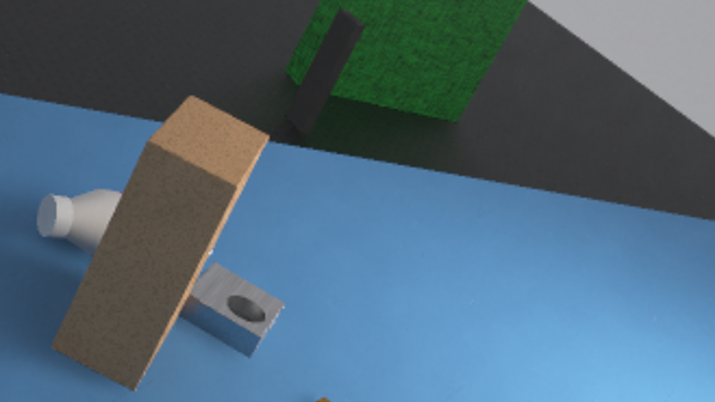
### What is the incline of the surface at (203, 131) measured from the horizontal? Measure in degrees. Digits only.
0

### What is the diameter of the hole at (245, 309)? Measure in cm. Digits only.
3.2

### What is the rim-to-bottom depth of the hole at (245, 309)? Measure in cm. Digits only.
1.3

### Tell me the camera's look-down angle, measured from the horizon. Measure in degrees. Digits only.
21

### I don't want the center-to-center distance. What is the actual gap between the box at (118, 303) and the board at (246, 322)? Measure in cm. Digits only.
0.9

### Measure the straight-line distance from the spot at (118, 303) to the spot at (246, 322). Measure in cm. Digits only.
14.1

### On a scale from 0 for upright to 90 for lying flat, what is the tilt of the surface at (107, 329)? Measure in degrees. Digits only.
0

